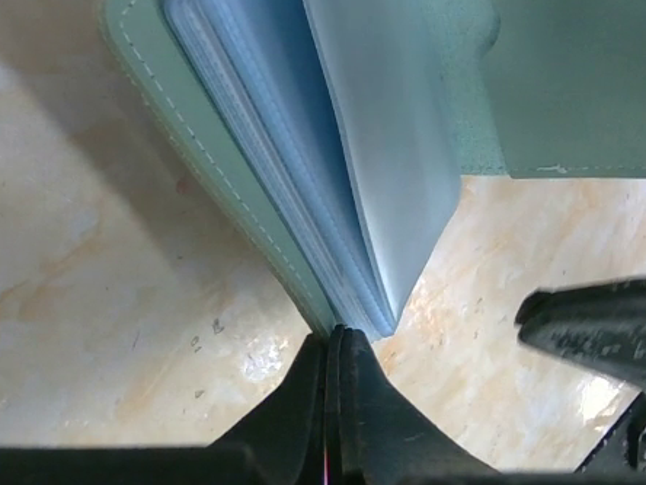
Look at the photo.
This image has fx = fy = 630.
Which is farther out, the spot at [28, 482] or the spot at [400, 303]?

the spot at [400, 303]

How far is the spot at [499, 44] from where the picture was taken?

14.5 cm

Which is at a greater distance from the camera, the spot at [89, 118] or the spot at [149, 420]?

the spot at [149, 420]

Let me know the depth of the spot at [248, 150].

11.0 cm

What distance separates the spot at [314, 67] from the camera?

11.5 cm

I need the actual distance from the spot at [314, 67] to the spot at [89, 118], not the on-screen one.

4.5 cm

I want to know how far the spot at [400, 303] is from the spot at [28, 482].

12.3 cm

